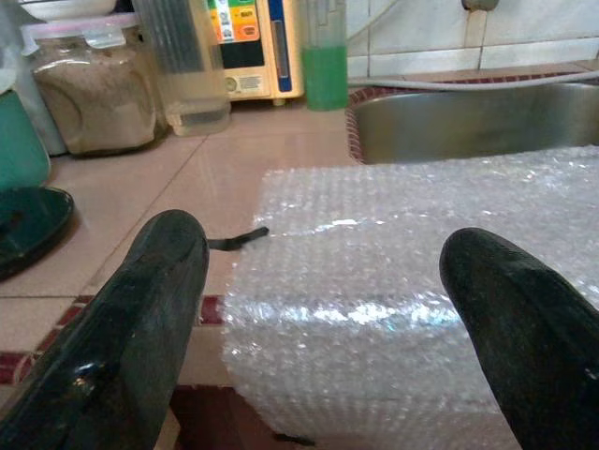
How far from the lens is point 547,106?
59.4cm

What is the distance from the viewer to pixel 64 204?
34.0 cm

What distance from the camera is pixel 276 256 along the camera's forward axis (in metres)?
0.24

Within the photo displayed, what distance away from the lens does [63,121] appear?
43.9 cm

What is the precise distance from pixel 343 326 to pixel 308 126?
1.132 ft

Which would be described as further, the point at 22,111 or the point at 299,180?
the point at 22,111

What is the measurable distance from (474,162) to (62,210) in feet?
1.18

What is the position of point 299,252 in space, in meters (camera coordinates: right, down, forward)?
(-0.002, 0.019, 0.246)

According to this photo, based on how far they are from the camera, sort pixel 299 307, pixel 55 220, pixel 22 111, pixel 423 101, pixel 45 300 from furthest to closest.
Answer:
pixel 423 101, pixel 22 111, pixel 55 220, pixel 45 300, pixel 299 307

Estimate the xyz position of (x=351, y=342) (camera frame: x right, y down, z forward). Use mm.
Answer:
(27, 63, 202)

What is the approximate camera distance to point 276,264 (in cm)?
24.0

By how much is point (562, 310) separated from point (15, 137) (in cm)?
46.1

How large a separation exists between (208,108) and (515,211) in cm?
38.8

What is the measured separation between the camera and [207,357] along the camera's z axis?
231mm

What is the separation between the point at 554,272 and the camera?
2.99 inches

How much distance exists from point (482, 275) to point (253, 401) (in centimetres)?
19.2

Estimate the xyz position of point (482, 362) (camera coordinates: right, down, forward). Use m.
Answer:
(0.041, 0.031, 0.084)

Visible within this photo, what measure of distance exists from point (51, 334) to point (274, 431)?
0.16 meters

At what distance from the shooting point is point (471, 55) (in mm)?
652

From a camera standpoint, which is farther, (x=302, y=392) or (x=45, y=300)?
(x=45, y=300)

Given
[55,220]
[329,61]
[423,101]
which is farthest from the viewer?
[423,101]

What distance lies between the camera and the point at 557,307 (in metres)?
0.07
